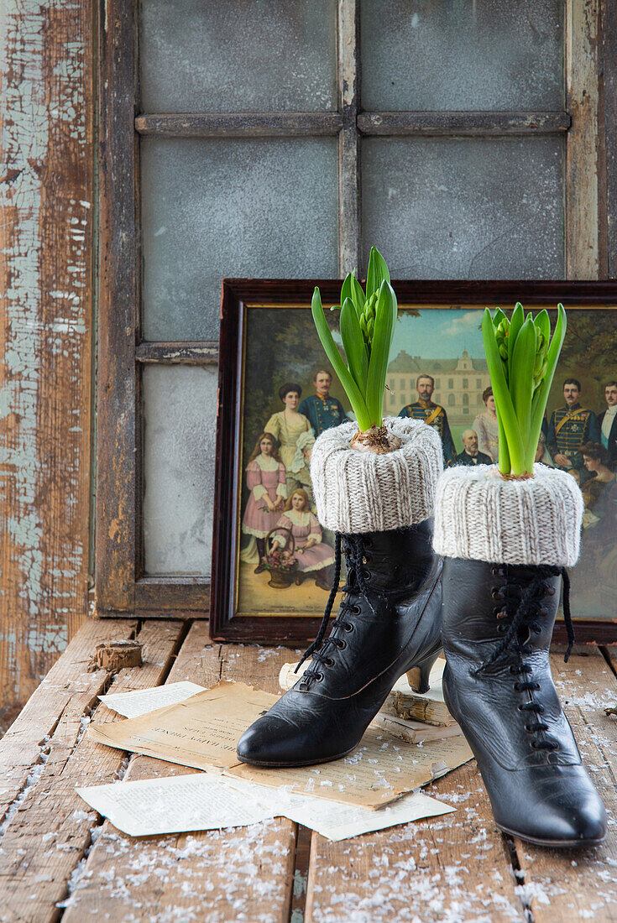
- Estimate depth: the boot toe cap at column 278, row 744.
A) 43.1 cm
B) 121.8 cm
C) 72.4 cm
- C
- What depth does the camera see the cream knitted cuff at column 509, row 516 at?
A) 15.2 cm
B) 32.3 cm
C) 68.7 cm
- C
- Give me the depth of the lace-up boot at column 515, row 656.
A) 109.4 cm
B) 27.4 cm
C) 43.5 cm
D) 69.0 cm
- D
